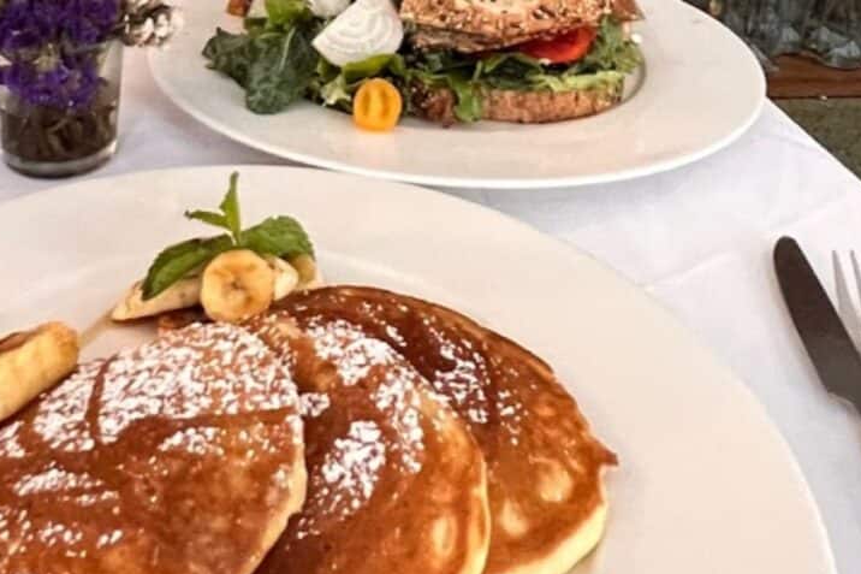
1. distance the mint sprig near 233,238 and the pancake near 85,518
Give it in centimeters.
Approximately 15.0 cm.
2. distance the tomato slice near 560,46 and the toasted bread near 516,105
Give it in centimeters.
Approximately 5.4 cm.
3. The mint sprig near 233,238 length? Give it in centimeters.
Approximately 5.5 cm.
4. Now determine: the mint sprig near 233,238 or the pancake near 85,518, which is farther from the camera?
The mint sprig.
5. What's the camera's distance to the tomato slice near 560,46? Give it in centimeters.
Approximately 85.2 cm.
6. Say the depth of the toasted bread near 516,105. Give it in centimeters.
Approximately 81.7 cm.
